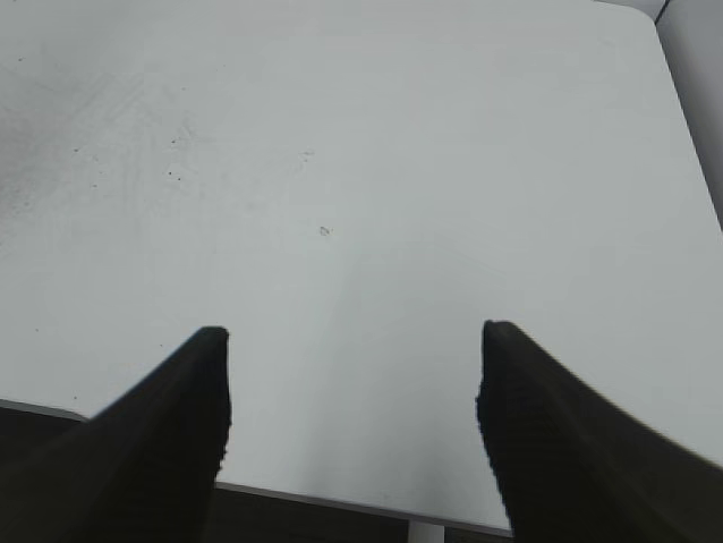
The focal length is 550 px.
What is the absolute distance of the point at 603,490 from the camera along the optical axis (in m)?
0.07

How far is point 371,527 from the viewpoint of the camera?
0.32m

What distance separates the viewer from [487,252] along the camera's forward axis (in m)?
0.42

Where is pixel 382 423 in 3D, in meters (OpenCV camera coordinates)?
(0.013, 0.091, 0.337)

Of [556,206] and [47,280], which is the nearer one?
[47,280]

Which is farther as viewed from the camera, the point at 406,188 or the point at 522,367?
the point at 406,188

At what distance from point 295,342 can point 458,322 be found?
0.11 metres

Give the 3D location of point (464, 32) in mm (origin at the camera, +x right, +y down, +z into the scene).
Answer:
(106, -248, 571)

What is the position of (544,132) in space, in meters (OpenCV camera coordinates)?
(0.164, -0.125, 0.496)

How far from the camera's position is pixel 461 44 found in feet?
1.83

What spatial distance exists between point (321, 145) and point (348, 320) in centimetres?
16.6

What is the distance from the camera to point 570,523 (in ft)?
0.26

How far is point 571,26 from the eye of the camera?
1.946 feet

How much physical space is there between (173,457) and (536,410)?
0.189ft

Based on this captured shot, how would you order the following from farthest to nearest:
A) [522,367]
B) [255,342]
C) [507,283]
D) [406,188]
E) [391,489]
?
[406,188] > [507,283] > [255,342] > [391,489] > [522,367]

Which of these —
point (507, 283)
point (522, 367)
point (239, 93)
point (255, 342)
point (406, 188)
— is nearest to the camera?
point (522, 367)

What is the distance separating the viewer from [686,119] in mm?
570

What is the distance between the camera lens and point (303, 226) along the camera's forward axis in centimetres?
41.4

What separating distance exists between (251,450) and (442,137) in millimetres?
302

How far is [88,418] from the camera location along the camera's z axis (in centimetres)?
32.5

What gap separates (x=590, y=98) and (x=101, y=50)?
1.504 ft

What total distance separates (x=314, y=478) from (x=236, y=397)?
67mm

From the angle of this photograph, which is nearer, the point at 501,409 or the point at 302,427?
the point at 501,409
